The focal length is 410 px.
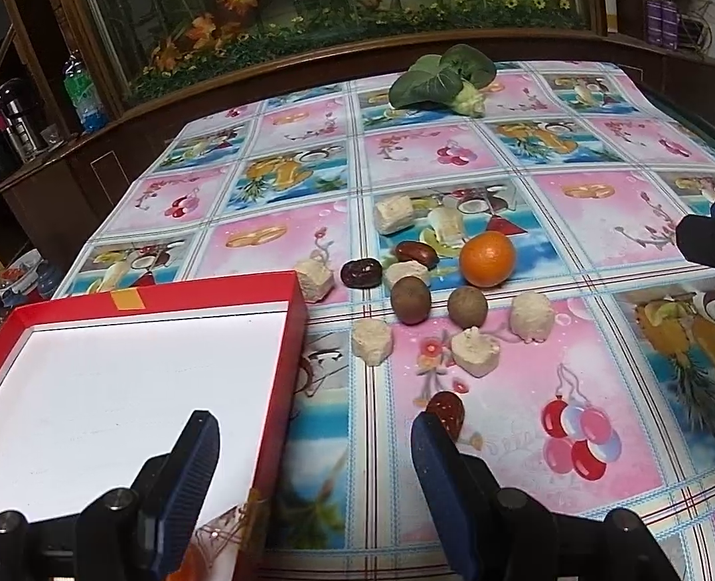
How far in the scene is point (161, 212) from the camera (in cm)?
41.0

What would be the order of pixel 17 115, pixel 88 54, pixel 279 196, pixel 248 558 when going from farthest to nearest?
1. pixel 17 115
2. pixel 88 54
3. pixel 279 196
4. pixel 248 558

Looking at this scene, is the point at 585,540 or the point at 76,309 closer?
the point at 585,540

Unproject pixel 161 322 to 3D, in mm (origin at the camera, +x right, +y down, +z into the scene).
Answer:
(-132, 21, 255)

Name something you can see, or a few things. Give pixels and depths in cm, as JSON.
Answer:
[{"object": "white floor", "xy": [107, 388], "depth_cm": 21.5}]

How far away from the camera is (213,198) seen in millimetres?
413

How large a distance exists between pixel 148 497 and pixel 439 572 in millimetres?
118

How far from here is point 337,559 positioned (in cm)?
14.0

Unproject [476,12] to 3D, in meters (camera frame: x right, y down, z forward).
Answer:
(0.435, -0.957, 1.134)

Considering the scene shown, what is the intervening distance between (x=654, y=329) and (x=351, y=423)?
0.612 ft

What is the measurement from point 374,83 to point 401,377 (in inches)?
20.53

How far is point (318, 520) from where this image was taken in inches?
6.12

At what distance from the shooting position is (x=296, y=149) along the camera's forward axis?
0.476 meters

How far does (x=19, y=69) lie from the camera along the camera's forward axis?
3.850 feet

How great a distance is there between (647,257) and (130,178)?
159.3cm

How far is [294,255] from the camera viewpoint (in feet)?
1.006

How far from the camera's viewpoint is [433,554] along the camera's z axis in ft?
0.447

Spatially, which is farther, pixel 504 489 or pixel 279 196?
pixel 279 196
